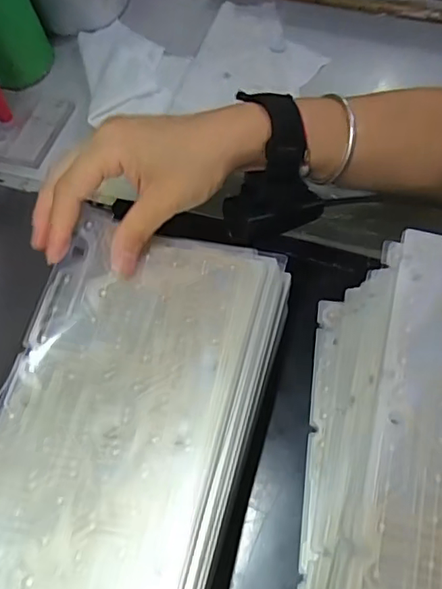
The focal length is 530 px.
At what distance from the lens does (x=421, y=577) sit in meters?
0.214

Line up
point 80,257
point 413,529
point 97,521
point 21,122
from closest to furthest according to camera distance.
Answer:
point 413,529 → point 97,521 → point 80,257 → point 21,122

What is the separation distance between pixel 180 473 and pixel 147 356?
2.85 inches

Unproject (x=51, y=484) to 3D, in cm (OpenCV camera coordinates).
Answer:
(-8.7, 10.0, 28.1)

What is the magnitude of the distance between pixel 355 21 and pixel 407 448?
51.2 cm

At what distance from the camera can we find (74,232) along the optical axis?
0.339 metres

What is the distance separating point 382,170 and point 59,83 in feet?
1.207

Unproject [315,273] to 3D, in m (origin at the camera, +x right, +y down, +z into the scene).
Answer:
(0.075, -0.016, 0.405)

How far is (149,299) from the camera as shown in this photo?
0.342 meters

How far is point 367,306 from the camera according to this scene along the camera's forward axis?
13.62 inches

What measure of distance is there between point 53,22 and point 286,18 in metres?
0.253

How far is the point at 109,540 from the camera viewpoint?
26.4 centimetres

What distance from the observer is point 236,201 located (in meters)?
0.372

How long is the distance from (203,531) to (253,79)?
0.436 meters

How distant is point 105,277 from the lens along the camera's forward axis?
34.8 cm

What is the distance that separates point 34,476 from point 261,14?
54.1cm

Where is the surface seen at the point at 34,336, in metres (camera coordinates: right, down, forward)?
(-0.109, 0.025, 0.324)

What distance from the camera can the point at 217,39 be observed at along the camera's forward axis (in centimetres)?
58.1

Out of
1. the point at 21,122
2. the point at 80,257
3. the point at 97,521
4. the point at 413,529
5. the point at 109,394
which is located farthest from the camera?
the point at 21,122

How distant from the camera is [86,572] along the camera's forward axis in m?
0.258

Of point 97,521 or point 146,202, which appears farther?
point 146,202

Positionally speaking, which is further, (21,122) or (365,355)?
(21,122)

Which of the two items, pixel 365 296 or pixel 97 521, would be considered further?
pixel 365 296
